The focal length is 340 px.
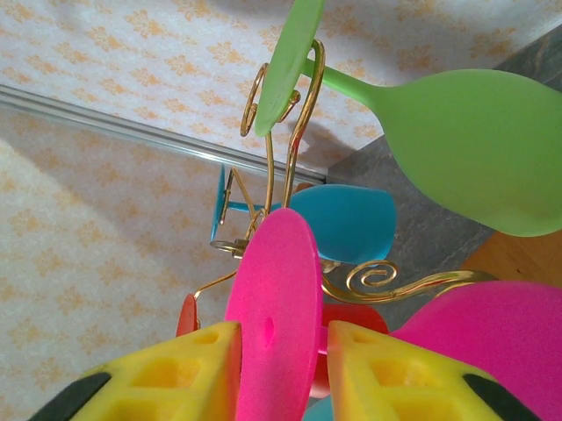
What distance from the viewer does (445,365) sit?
0.219 ft

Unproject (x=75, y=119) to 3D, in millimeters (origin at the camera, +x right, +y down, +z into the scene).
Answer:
(-473, -199, 769)

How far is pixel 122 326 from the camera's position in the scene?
0.74 meters

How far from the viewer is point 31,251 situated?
71.0cm

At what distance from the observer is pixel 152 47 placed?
0.55m

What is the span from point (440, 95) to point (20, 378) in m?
0.86

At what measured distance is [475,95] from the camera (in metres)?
0.16

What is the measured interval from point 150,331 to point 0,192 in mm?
430

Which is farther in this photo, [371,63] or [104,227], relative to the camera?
[104,227]

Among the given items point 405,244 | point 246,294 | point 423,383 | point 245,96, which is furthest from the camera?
point 245,96

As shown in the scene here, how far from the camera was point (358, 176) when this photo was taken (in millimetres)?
755

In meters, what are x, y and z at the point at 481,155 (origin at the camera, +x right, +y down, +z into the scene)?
(0.096, -0.025, 0.167)

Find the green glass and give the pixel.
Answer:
(474,149)

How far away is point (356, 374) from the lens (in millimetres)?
64

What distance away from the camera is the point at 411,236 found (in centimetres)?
55.7

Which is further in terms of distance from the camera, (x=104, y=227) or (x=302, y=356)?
(x=104, y=227)

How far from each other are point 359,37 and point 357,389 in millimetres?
494

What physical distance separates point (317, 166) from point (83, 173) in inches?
22.10
